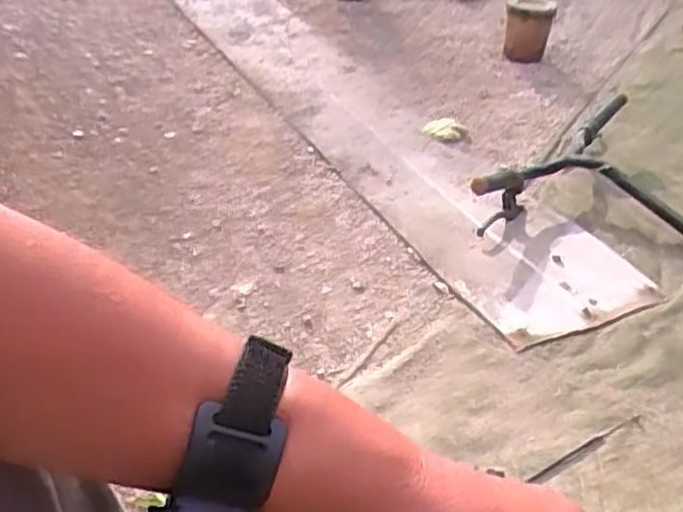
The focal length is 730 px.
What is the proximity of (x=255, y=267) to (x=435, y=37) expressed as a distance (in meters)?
0.71

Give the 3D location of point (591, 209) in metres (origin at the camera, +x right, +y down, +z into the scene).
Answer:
(0.409, -0.077, 1.222)

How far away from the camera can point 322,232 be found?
3.848 ft

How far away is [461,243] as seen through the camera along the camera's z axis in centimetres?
115.4

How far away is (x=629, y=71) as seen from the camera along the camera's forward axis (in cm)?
159.5

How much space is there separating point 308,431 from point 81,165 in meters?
1.17

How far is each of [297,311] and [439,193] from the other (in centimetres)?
32.1

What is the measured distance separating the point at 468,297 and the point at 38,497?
82.6cm

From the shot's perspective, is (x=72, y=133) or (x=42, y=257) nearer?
(x=42, y=257)

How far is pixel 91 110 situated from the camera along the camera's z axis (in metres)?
1.47

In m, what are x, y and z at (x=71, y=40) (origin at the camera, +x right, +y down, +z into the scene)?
(-0.621, -0.497, 1.661)

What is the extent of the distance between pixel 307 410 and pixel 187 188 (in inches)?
40.45

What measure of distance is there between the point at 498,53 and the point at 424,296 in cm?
72.9

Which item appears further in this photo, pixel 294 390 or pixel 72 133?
pixel 72 133

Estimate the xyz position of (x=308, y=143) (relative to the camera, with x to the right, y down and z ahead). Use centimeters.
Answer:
(-6.0, -20.4, 132.6)

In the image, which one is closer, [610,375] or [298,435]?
[298,435]

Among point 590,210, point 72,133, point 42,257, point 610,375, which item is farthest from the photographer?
point 72,133

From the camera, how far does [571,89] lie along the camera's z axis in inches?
58.49

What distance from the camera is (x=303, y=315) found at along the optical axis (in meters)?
1.07

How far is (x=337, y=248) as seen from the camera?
1.16 m

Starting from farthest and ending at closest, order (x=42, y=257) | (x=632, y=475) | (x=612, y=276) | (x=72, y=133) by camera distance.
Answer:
(x=72, y=133) > (x=612, y=276) > (x=632, y=475) > (x=42, y=257)

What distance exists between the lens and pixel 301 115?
4.554 ft

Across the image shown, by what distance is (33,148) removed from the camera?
1.42 m
